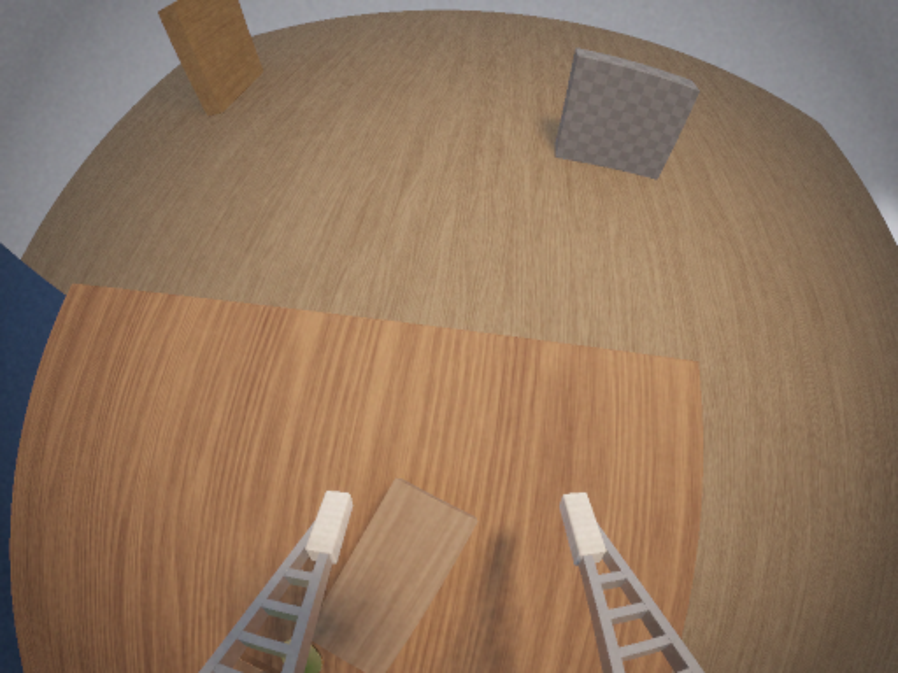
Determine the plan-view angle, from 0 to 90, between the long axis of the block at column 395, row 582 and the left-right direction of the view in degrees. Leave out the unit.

62

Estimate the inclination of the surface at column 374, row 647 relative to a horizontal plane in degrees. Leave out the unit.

0

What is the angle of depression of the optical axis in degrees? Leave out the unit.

66

